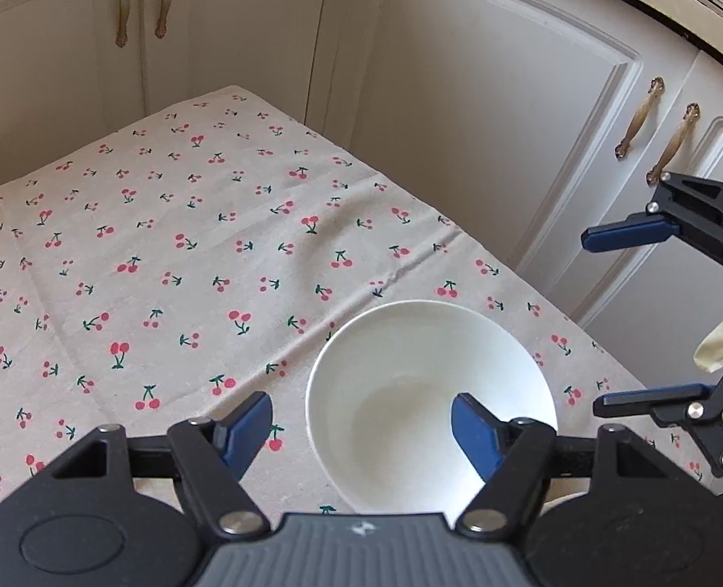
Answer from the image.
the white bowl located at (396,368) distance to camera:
0.181 meters
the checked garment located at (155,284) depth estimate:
not in view
